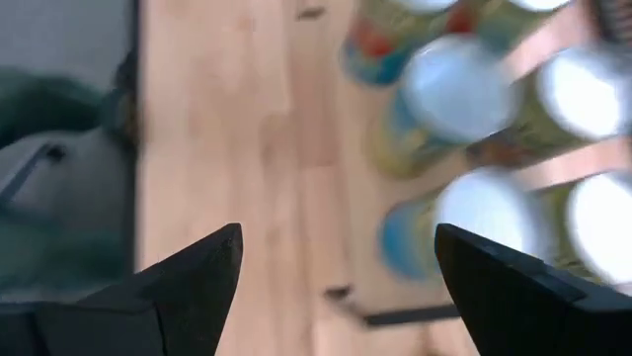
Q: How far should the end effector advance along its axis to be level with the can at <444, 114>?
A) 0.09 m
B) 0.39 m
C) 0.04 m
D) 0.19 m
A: A) 0.09 m
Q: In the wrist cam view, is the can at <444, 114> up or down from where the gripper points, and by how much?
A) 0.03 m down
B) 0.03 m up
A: B) 0.03 m up
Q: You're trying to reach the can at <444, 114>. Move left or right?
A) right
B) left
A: A) right
